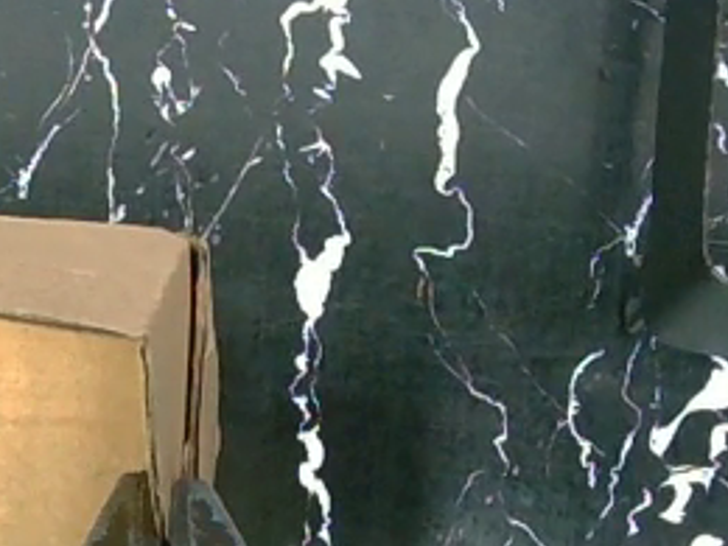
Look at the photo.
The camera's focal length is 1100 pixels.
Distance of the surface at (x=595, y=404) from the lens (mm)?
I'd say 335 millimetres.
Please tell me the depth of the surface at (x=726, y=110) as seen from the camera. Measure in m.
The depth is 0.359 metres.
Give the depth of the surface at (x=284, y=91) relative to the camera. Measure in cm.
It's 35.7 centimetres away.
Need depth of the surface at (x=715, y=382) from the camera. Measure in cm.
Roughly 33.8 centimetres from the viewpoint.
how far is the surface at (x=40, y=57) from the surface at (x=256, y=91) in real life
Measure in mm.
Just about 73 millimetres.
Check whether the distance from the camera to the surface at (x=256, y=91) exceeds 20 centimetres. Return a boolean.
True
